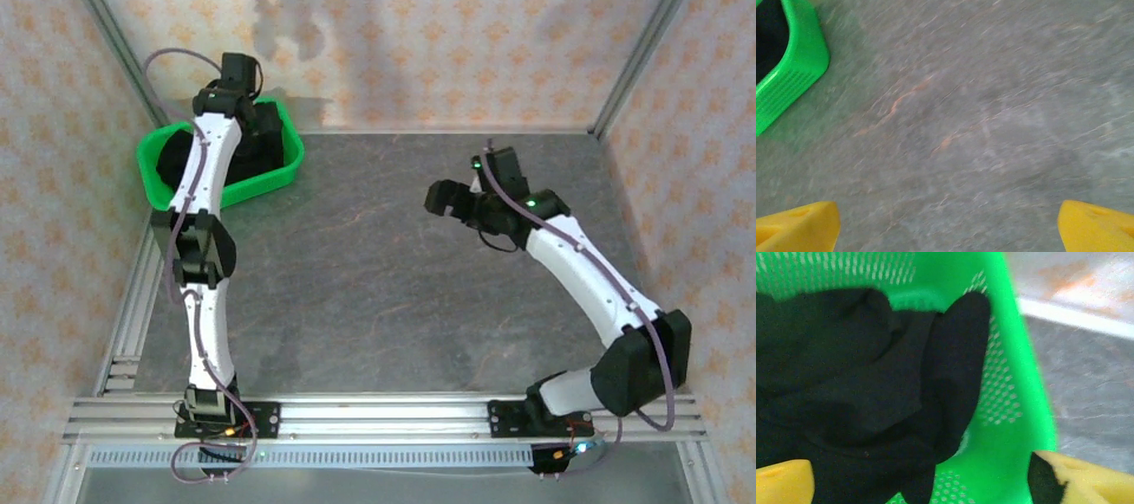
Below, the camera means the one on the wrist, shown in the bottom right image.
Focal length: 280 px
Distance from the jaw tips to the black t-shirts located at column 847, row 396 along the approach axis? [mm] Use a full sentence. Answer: Ignoring sideways offset, the black t-shirts located at column 847, row 396 is ahead of the fingertips along the tool axis by 94 millimetres.
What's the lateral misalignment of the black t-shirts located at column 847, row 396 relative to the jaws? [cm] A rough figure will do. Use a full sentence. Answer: Measured left/right from the fingertips, the black t-shirts located at column 847, row 396 sits 5 centimetres left.
